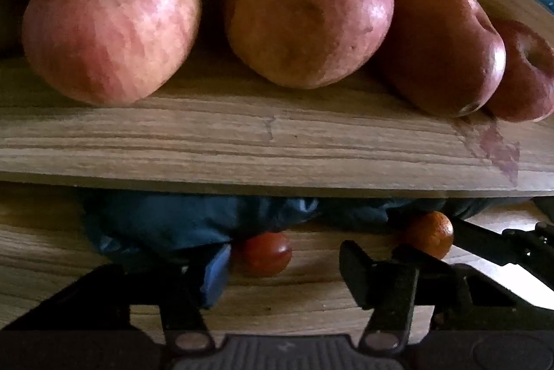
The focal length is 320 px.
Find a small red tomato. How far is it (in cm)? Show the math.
Pixel: (266, 255)
Endpoints: (244, 264), (290, 246)
Apparent size = √((290 − 244)² + (264 − 246)²) = 49 px
Actual size ≈ 2.5 cm
Depth = focal length × actual size / apparent size = 320 × 2.5 / 49 = 16.3 cm
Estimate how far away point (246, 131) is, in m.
0.12
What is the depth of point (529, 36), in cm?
15.0
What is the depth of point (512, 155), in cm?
16.8
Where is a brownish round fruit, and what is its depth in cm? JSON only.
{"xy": [428, 233], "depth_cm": 18.5}
